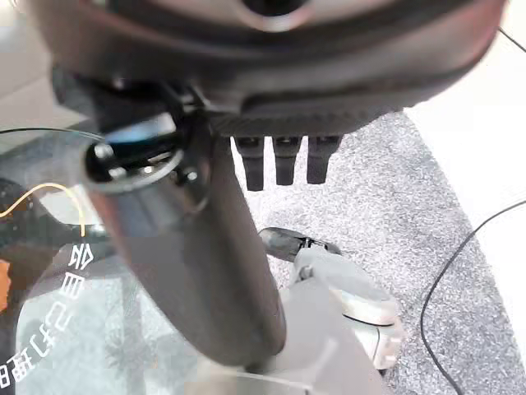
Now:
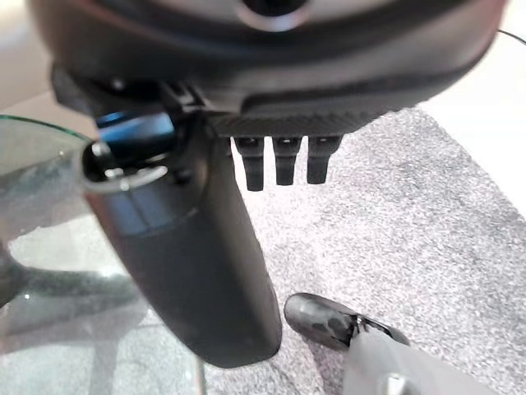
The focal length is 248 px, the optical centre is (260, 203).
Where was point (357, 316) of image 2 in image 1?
[306, 238]
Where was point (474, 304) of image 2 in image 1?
[390, 224]
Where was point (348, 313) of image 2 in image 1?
[302, 237]
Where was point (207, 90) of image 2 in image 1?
on the gripper
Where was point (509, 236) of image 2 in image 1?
[421, 173]
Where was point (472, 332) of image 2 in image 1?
[386, 242]
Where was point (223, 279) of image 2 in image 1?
on the gripper
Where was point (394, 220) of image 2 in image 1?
[339, 166]
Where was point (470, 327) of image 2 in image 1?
[385, 239]
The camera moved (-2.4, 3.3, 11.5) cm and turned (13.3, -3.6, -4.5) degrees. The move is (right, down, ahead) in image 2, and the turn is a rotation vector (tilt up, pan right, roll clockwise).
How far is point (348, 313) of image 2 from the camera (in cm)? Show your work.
Same point in image 1: (302, 237)
Lens distortion: small
Without the rotation = (302, 237) rotated by (-13.3, 3.6, 4.5) degrees = (316, 304)
Disparity in x = 316 - 348 = -32 px
Pixels from centre = 316 - 260 = 56 px
Depth = (focal length · move right - pixels from centre · move ahead) / disparity = (248 · (-2.4) - 56 · 11.5) / (-32) = (-595.2 - 644) / (-32) = -1239.2 / (-32) = 38.7 cm
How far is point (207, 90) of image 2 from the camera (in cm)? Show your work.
Same point in image 1: it moves with the camera, so can't triangulate
Depth by eye ≈ 5.4 cm
